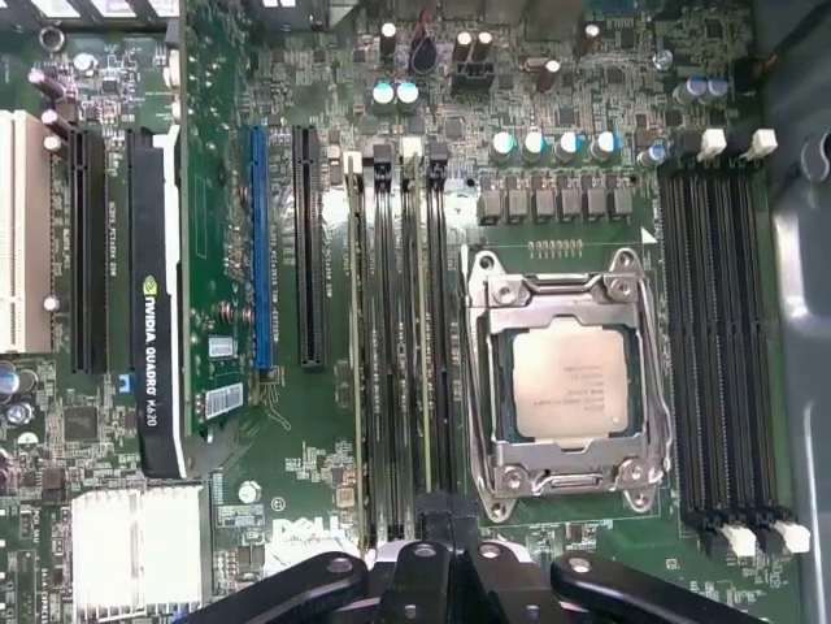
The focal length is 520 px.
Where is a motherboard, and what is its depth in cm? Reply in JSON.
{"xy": [373, 265], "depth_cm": 19.6}
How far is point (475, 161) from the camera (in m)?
0.202
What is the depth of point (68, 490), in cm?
18.7
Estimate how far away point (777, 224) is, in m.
0.208
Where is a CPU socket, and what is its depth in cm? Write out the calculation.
Location: (564, 397)
Edge pixels: (465, 385), (658, 372)
Size in pixels = sqrt((658 - 465)**2 + (385 - 372)**2) = 193 px
True size ~ 7.5 cm
Depth = focal length * true size / size in pixels = 520 * 7.5 / 193 = 20.2 cm
